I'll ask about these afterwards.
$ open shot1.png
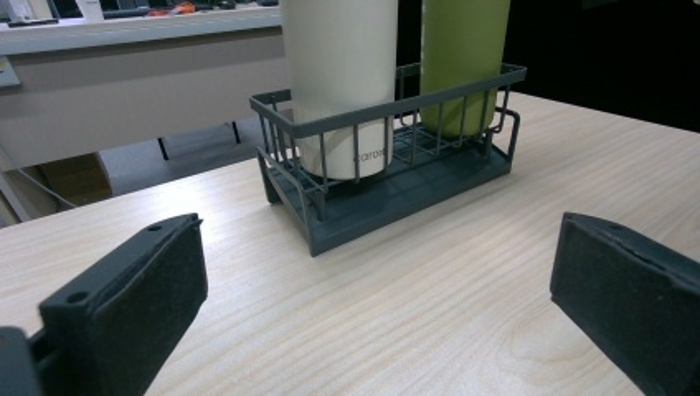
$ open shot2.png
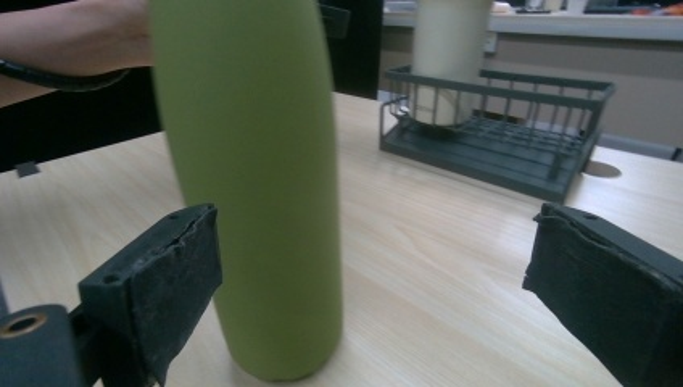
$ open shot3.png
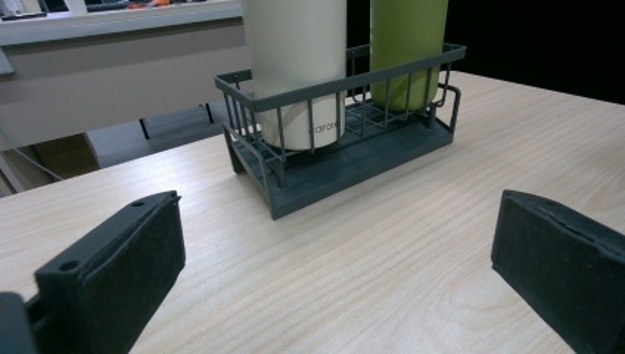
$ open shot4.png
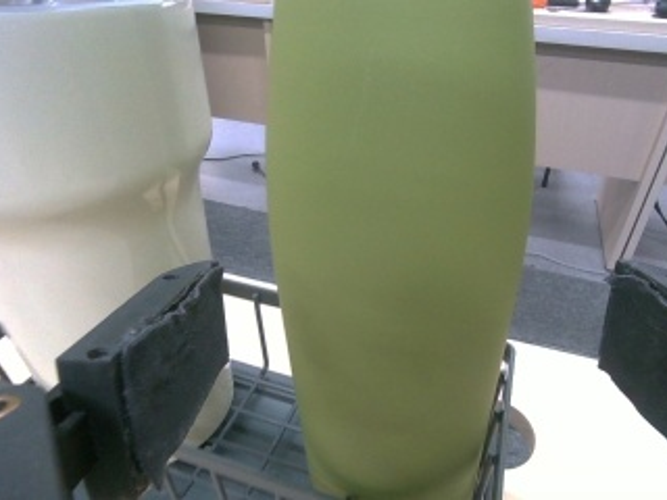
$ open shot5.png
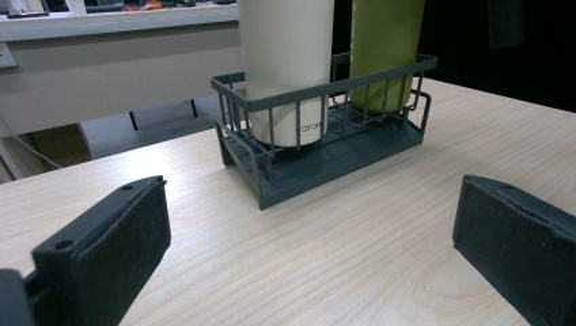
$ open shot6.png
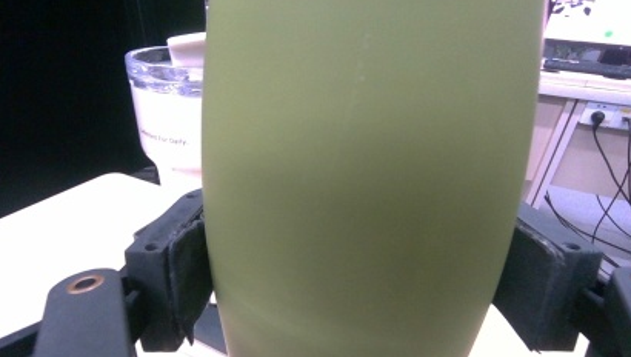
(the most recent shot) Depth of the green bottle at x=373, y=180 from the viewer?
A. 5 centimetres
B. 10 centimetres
A. 5 centimetres
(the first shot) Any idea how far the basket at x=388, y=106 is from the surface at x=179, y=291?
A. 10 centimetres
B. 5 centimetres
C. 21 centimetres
C. 21 centimetres
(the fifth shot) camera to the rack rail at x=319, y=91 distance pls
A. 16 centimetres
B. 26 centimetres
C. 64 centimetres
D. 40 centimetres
B. 26 centimetres
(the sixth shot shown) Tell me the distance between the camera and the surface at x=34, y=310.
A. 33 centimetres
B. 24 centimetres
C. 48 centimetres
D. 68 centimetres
A. 33 centimetres
